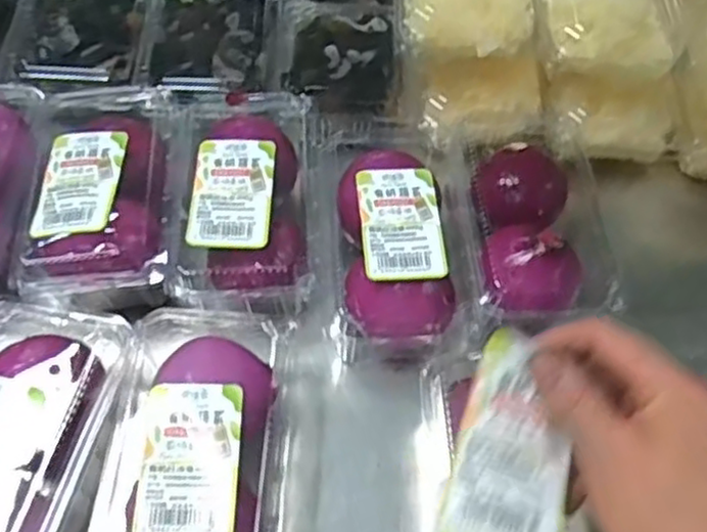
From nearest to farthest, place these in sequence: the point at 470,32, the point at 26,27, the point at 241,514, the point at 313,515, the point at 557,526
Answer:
the point at 557,526 < the point at 241,514 < the point at 313,515 < the point at 470,32 < the point at 26,27

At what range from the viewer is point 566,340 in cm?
32.2

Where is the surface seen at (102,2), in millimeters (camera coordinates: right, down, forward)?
(-218, -229, 630)

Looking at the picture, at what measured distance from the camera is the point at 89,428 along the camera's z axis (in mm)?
436

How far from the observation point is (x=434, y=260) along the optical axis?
0.489 m

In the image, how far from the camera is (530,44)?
1.829 ft

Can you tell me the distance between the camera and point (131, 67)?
0.604m

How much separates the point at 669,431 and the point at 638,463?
0.060ft

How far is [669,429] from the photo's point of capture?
0.292 m

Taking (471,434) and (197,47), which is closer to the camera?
(471,434)

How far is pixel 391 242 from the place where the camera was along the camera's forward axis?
0.496 meters

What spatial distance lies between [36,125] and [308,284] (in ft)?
0.860

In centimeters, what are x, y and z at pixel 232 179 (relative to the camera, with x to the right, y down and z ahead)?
(-8.6, -6.1, 51.5)

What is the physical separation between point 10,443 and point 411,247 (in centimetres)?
27.4

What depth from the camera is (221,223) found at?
1.634 ft

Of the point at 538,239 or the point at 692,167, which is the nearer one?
the point at 538,239

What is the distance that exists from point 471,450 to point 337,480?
0.198 meters

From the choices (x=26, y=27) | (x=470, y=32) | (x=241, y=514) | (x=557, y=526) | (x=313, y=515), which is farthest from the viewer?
(x=26, y=27)

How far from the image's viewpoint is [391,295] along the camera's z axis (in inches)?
19.38

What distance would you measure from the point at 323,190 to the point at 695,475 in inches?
13.14

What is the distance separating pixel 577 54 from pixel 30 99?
425 millimetres

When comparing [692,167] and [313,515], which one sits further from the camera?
[692,167]

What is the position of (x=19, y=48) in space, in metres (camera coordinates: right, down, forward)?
(-0.281, -0.183, 0.611)
